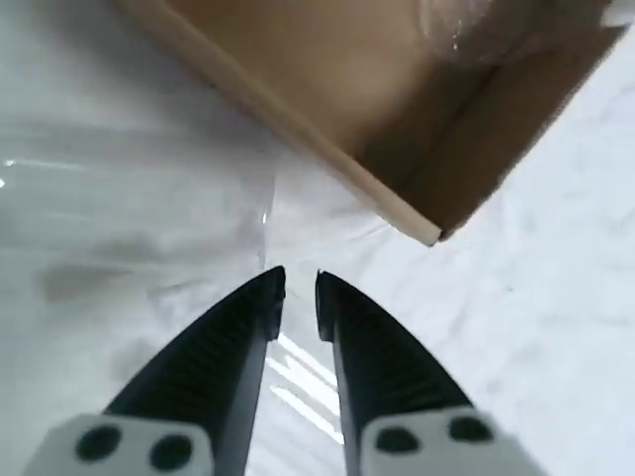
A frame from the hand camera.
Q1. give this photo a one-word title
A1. unpacking

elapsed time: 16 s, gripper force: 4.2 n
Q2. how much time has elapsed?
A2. 16 s have elapsed.

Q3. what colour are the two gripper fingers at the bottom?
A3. the gripper fingers are black.

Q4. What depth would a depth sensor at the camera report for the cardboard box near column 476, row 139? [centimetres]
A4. 15.8

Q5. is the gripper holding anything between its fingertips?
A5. no, they look empty

